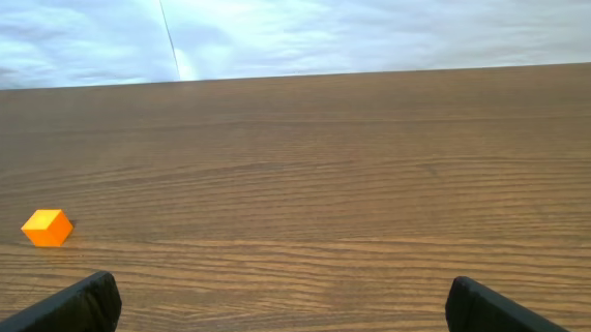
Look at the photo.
How far away from the fingertips is the orange cube (millimeters)? Answer: I'd put it at 314 millimeters.
